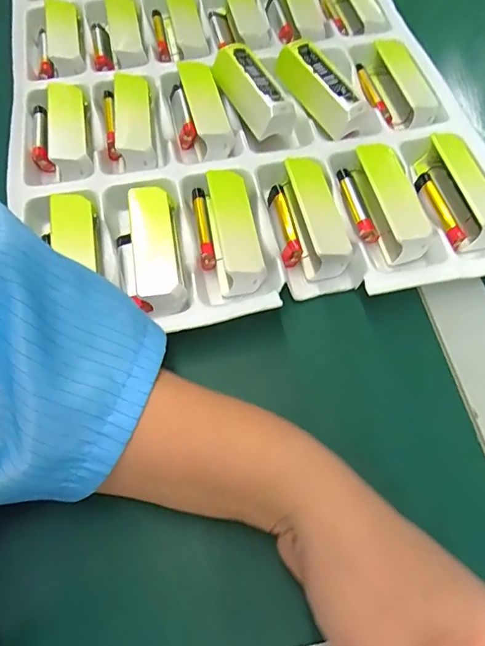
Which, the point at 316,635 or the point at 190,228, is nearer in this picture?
the point at 316,635

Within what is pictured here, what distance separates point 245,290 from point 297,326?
0.129ft

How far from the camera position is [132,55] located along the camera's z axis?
368 millimetres

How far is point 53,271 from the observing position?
0.667ft

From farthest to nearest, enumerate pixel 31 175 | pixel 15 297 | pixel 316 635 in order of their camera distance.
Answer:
pixel 31 175 > pixel 316 635 > pixel 15 297

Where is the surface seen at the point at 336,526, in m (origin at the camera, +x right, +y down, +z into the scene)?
(0.033, 0.072, 0.170)

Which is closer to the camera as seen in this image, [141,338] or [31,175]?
[141,338]

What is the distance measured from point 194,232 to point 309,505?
186 millimetres

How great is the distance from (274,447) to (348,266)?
0.461 ft

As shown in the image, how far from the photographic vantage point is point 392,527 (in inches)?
6.99

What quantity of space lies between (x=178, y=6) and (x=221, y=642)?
1.430 ft

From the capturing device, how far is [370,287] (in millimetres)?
268

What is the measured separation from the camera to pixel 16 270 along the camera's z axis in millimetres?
185

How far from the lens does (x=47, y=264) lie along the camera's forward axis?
20.3 cm

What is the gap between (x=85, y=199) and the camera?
298mm

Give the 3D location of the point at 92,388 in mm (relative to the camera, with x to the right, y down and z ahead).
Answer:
(-60, 26, 193)

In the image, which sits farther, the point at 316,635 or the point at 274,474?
the point at 316,635

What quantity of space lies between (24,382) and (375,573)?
0.143 meters

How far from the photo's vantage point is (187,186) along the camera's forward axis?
12.29 inches

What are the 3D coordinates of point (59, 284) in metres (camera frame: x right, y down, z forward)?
(-0.077, -0.016, 0.202)

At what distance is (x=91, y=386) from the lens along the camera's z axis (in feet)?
0.634

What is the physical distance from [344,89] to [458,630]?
319 millimetres

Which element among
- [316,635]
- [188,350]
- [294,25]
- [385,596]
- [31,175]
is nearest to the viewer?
[385,596]
